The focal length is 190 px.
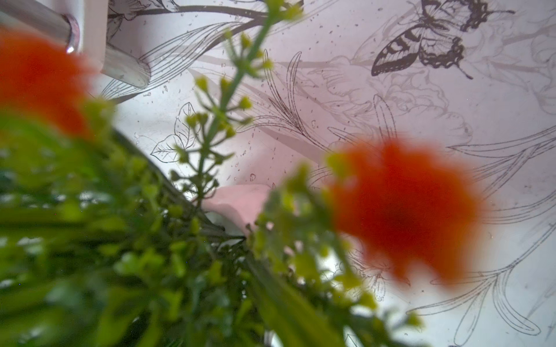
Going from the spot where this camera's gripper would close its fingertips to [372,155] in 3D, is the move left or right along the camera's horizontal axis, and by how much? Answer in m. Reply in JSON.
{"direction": "right", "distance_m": 0.078}

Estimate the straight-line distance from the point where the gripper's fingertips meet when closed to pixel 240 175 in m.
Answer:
0.103

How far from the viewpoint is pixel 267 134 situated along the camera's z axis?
6.89 inches

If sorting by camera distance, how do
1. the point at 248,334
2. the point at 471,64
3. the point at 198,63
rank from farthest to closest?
the point at 198,63 > the point at 471,64 > the point at 248,334

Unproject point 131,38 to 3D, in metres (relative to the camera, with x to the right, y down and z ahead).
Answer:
(-0.148, -0.129, 0.205)

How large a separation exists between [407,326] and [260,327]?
157 millimetres

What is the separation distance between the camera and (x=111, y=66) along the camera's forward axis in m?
0.166

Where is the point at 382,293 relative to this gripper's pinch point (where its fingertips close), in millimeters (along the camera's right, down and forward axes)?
(88, 42, 62)

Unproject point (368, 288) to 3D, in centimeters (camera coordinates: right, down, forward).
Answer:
(7.8, 9.0, 16.0)

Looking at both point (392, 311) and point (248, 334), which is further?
point (392, 311)

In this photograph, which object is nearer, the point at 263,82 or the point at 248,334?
the point at 248,334

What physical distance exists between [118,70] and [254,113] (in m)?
0.126

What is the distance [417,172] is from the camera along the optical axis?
0.480 feet

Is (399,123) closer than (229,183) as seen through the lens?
Yes

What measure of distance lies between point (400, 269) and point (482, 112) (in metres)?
0.122

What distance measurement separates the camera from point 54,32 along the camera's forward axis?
0.425 feet

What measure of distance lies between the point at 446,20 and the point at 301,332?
20.6 cm

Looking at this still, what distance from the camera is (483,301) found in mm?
142

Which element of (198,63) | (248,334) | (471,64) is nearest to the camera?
(248,334)

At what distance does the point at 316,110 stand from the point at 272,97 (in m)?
0.040

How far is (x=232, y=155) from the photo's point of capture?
183 mm

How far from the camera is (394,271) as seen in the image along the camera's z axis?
0.509 ft

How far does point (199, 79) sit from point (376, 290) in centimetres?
23.2

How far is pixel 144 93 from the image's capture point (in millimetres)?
203

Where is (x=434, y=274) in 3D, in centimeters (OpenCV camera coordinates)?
(12.3, 7.4, 14.9)

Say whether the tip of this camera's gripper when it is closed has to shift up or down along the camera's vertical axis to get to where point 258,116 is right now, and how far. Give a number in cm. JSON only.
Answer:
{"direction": "up", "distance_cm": 9.5}

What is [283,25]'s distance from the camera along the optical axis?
6.64 inches
